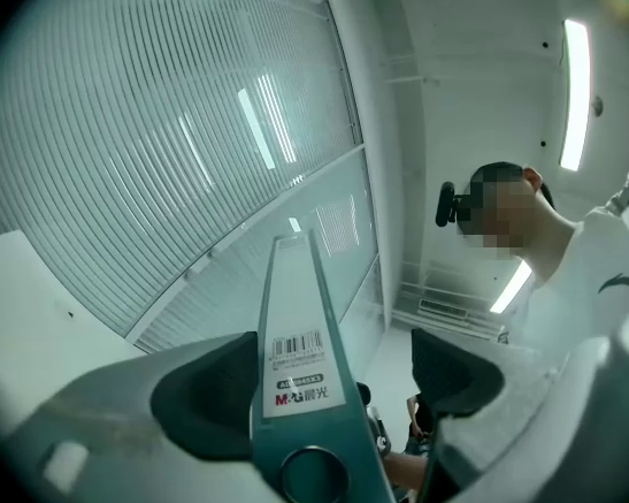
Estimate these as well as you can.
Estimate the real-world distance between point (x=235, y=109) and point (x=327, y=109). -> About 54.1 cm
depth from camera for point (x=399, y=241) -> About 227.4 cm
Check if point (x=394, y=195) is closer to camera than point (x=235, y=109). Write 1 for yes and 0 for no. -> 0
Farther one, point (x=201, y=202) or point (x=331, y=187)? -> Point (x=331, y=187)
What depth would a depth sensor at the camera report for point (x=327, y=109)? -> About 76.6 cm
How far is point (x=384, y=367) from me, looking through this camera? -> About 240.1 cm
